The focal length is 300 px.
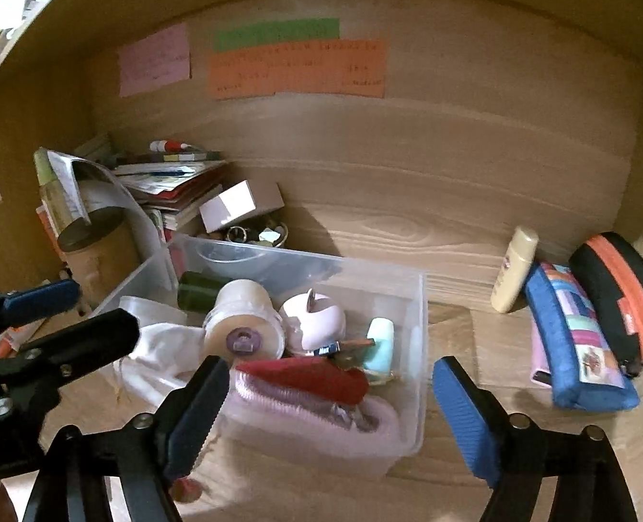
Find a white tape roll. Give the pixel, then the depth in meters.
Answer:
(242, 325), 0.213 meters

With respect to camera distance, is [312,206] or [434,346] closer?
[434,346]

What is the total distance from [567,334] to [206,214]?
1.259ft

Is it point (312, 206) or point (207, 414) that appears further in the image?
point (312, 206)

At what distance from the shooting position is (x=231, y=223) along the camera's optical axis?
12.34 inches

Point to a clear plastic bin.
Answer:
[418, 329]

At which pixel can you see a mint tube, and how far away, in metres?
(379, 350), 0.245 metres

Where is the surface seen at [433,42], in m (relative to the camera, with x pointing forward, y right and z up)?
(0.220, 0.108, 0.220)

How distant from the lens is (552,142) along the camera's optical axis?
228 millimetres

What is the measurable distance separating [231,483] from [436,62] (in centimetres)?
40.4

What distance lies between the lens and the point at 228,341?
215mm

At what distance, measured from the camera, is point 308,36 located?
24.9cm

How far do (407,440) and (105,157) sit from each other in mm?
530

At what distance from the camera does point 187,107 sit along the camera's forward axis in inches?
12.76

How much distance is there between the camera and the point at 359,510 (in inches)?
5.63

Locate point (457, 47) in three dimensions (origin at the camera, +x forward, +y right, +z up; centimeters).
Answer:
(21.5, 13.1, 21.7)

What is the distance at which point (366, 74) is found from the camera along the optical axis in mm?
260

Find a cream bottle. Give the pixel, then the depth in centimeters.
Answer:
(514, 269), 26.6 centimeters

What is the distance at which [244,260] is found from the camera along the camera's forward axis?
0.953 feet

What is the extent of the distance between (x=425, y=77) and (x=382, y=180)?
0.417 feet

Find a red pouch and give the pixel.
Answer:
(310,379)

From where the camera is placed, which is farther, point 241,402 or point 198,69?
point 198,69
